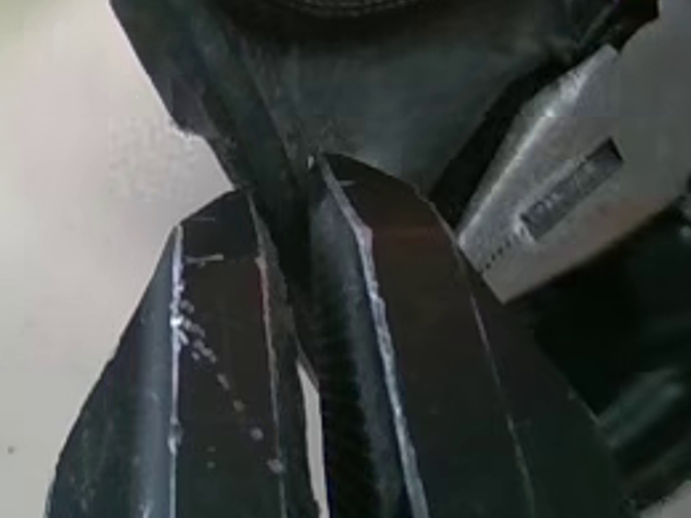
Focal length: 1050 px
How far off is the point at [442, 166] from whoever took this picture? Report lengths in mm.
Maybe 124 millimeters.
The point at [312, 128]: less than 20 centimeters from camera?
yes
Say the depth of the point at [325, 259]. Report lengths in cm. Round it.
9 centimeters or so.
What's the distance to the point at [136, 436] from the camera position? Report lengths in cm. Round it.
I'd estimate 6 centimeters.
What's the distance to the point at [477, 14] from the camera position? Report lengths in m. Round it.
Maybe 0.12 meters.
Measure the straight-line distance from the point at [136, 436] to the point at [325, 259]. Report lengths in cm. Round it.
Close to 3 centimeters.
